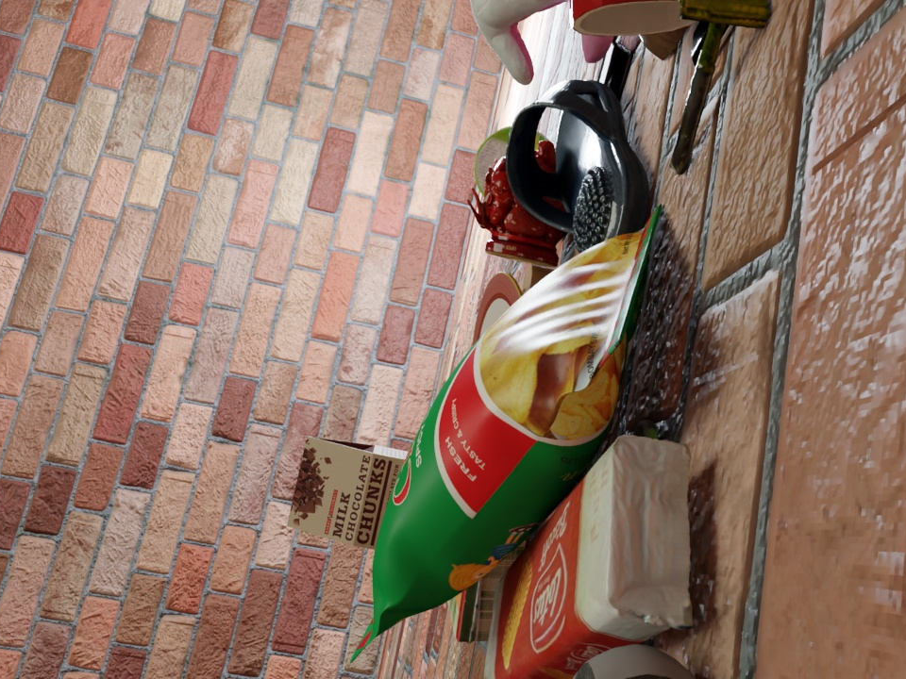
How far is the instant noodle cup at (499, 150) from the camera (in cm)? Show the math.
Opposite edges: (476, 189), (540, 132)
Physical size ≈ 10.1 cm
Size in pixels = √((540 − 476)² + (189 − 132)²) = 86 px
Focal length ≈ 870 px
Depth = focal length × physical size ÷ size in pixels = 870 × 10.1 ÷ 86 = 102.2 cm
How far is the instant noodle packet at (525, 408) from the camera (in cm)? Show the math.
Opposite edges: (646, 263), (352, 659)
Physical size ≈ 28.4 cm
Size in pixels = √((646 − 352)² + (659 − 263)²) = 493 px
Depth = focal length × physical size ÷ size in pixels = 870 × 28.4 ÷ 493 = 50.1 cm
